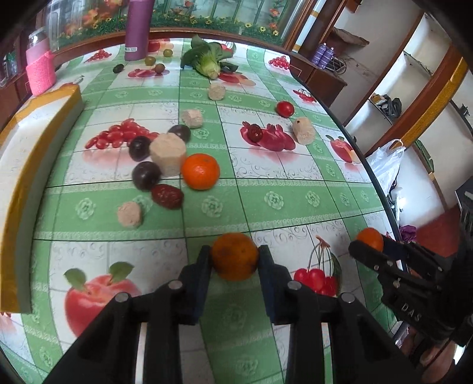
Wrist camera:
between the dull orange tangerine and the red date which is further from camera Answer: red date
the dull orange tangerine how wide
(in cm) Just the number. Answer: 2.8
The red date at column 167, row 195 from the tomato at column 284, row 108, distance (cm)? Just the number. Answer: 24.9
dist the leafy green vegetable at column 207, row 59 to the dull orange tangerine at column 235, row 255 (cm)? Just the number. Answer: 36.0
